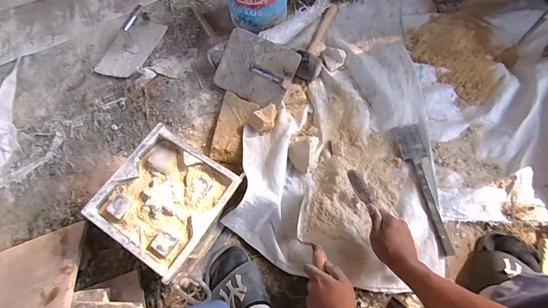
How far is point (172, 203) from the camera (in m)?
0.561
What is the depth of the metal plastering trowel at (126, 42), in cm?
85.5
